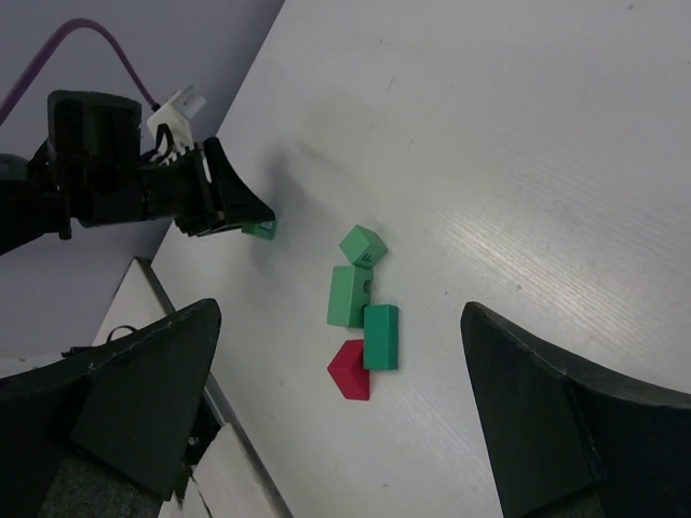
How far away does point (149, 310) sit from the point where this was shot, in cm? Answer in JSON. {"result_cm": 69.3}
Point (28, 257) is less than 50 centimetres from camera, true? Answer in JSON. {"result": false}
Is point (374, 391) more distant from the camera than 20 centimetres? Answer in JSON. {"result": true}
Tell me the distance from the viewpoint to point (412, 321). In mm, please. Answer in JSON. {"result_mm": 389}
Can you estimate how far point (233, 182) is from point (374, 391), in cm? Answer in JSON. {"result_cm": 27.6}
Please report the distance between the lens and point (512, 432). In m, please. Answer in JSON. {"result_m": 0.101}
